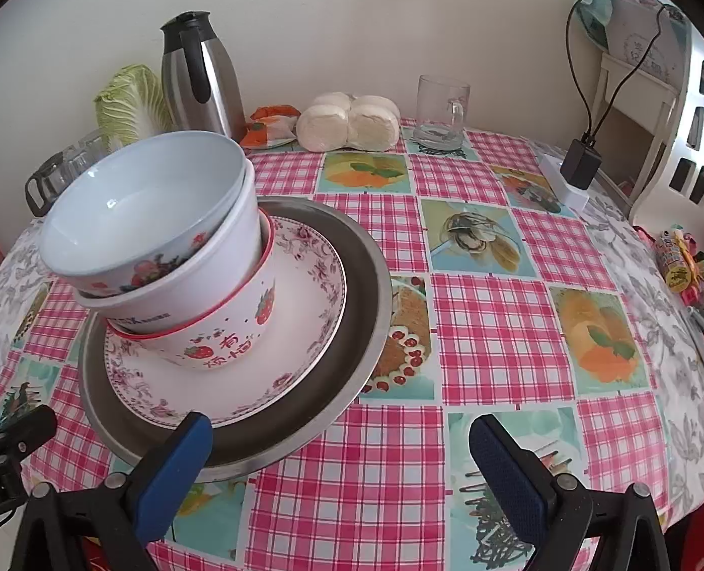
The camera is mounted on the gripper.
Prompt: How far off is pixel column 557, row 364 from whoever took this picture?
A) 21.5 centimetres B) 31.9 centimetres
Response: A)

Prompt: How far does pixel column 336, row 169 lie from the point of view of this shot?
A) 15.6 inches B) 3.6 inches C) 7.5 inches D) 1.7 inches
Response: A)

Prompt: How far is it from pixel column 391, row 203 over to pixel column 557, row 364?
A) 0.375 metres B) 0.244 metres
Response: B)

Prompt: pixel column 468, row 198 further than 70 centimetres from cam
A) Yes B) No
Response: B)

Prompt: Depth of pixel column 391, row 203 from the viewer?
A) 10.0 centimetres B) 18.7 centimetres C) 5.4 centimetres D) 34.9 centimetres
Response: D)

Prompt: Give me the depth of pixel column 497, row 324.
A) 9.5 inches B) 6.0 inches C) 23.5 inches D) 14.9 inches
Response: A)

